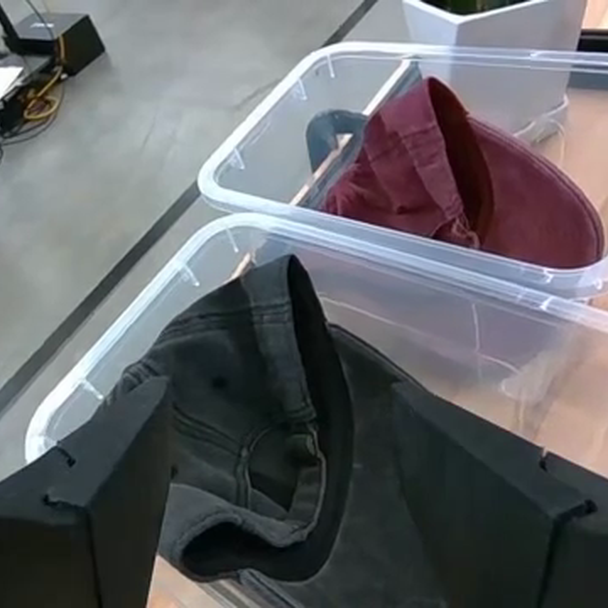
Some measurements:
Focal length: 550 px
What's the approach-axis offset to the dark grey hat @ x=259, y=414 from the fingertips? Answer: approx. 19.1 cm
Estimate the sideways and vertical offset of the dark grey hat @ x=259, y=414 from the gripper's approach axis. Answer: right by 0.2 cm, down by 11.6 cm
